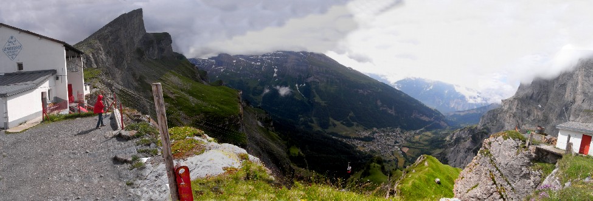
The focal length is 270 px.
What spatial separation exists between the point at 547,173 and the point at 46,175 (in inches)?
1783

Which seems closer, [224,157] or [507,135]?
[224,157]

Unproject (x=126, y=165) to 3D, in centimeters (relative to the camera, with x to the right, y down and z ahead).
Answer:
(-1067, 409, 1691)

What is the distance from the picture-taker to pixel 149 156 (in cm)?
1823

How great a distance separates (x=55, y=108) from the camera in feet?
95.2

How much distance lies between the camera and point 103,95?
45.6 meters

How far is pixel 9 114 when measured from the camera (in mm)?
23078

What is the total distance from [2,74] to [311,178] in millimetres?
39326

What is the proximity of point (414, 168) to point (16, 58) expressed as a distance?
5828cm

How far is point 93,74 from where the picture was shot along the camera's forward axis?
65.0 meters

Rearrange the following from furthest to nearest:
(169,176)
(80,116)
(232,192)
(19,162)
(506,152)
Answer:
1. (506,152)
2. (80,116)
3. (19,162)
4. (232,192)
5. (169,176)

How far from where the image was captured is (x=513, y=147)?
3434 cm

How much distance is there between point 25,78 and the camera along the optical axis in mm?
28484

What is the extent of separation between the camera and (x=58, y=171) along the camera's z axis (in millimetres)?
15898

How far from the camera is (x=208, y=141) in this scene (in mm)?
23891

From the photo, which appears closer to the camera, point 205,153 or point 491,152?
point 205,153

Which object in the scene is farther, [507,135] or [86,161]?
[507,135]

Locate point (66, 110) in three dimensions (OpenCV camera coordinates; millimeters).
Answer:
(-26299, 1113, 30750)

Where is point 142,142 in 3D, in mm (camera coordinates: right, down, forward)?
(-11512, 3127, 20031)

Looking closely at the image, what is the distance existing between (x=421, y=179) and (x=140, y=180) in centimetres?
3467

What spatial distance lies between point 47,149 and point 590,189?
38.5 meters

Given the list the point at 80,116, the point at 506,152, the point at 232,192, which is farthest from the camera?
the point at 506,152

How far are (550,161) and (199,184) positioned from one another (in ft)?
129
